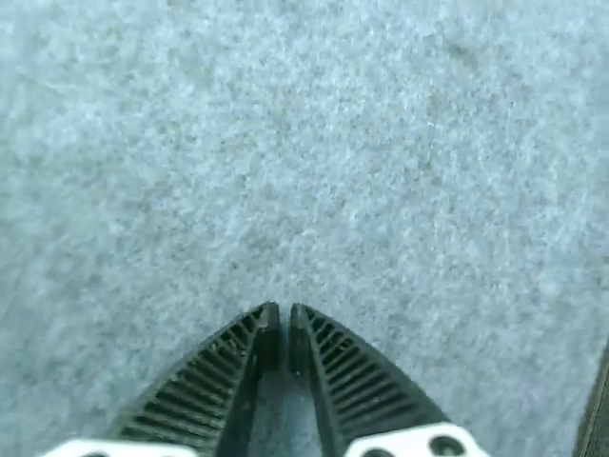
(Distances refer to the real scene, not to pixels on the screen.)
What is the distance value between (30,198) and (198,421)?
0.089m

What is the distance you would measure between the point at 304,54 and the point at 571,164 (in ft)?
0.366

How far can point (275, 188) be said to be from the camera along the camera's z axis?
147mm

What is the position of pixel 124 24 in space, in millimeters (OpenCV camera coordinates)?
(-61, -66, 140)

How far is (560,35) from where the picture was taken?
6.78 inches

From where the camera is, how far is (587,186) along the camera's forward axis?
16.9 centimetres

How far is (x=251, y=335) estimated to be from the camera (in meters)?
0.110

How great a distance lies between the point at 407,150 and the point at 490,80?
44 millimetres

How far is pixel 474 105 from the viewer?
0.541ft

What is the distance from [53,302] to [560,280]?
0.576 ft

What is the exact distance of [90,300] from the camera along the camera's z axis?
0.132 m

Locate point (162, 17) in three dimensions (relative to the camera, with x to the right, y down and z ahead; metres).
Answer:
(-0.050, -0.070, 0.142)

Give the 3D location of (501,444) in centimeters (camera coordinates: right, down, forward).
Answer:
(6.8, 7.7, 15.4)

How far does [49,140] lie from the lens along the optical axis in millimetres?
132

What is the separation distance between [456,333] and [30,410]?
13.7 centimetres

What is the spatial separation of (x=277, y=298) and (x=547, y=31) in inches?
5.87

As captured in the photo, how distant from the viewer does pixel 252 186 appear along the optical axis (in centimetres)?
14.6

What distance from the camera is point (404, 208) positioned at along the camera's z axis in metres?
0.157
